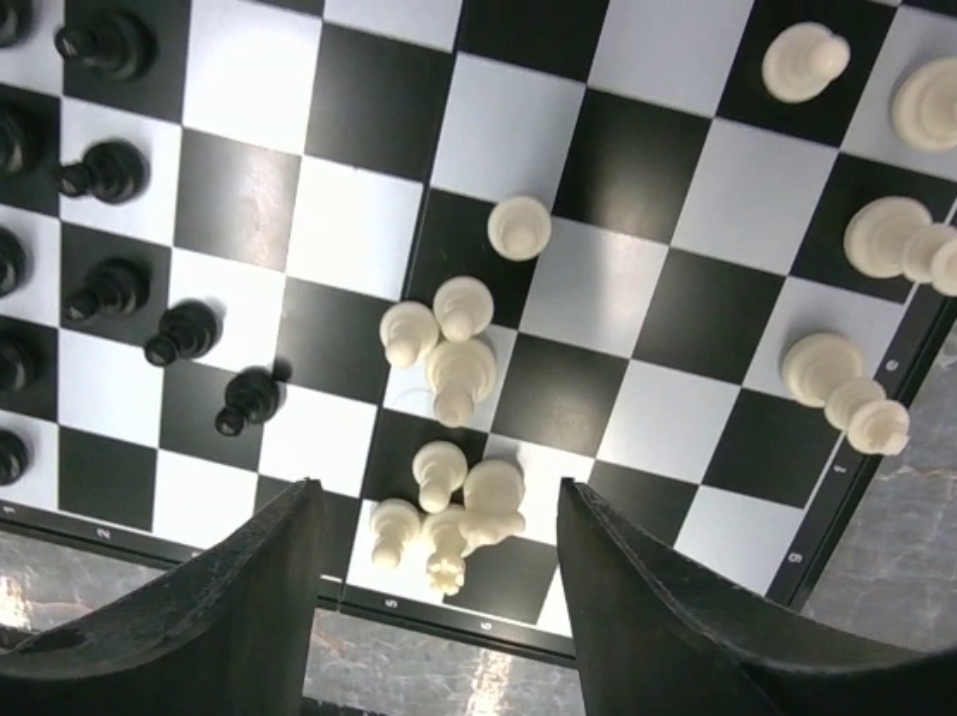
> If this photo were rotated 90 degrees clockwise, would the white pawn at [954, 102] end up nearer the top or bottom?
Bottom.
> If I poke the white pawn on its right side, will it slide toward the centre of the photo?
Yes.
